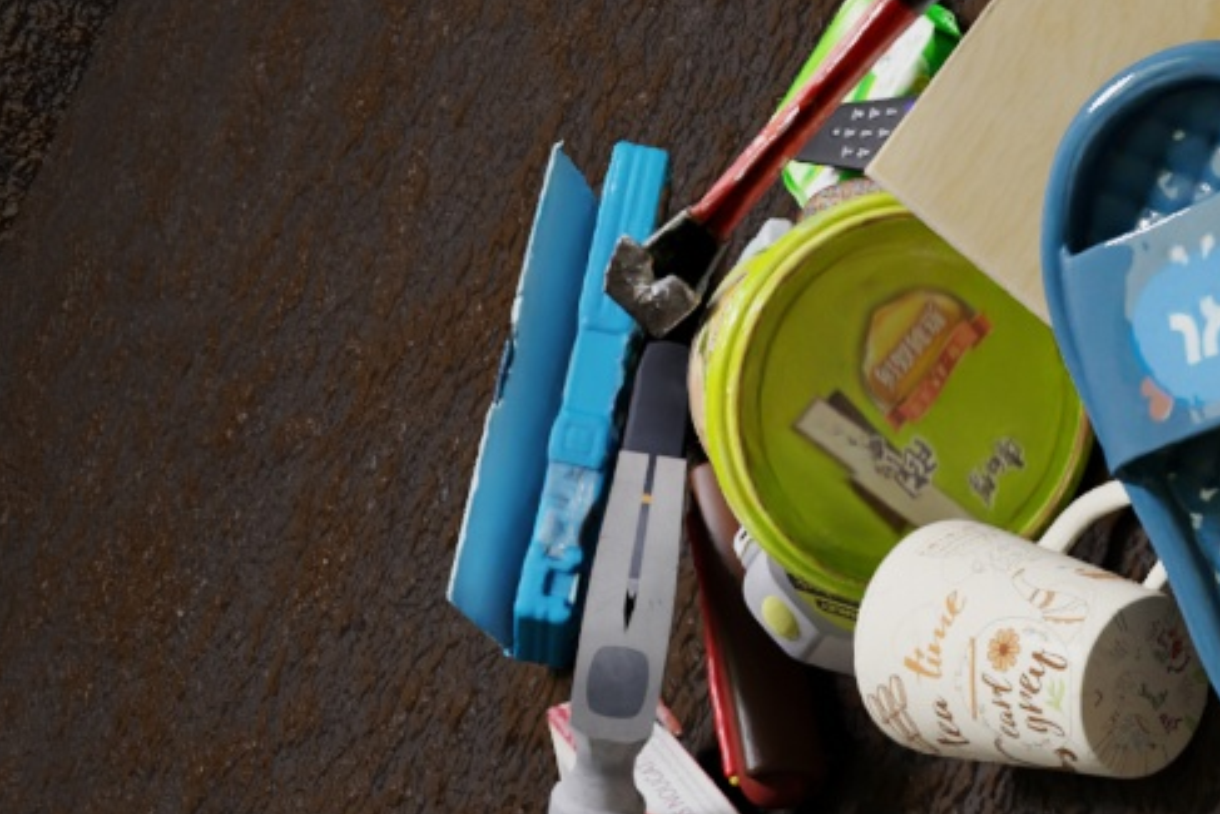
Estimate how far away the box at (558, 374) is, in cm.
111.0
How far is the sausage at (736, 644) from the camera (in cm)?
92.4
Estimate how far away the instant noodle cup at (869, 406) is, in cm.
83.9
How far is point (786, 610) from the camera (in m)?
0.876
